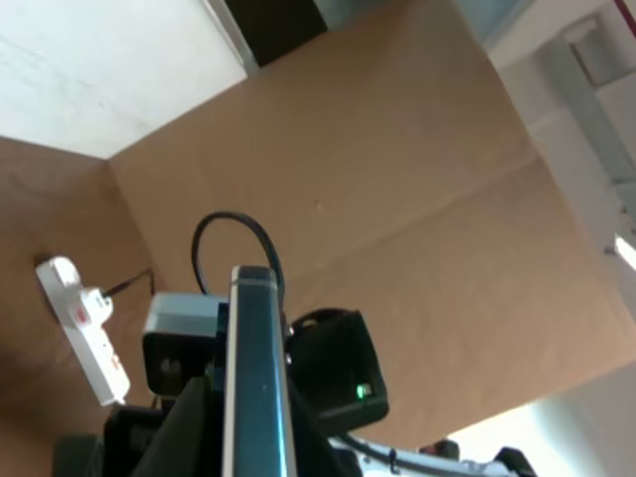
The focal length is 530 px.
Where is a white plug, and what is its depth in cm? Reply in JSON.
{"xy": [81, 305], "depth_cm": 66.8}
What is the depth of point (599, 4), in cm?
237.3
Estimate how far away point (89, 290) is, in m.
0.682
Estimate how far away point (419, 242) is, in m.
1.004
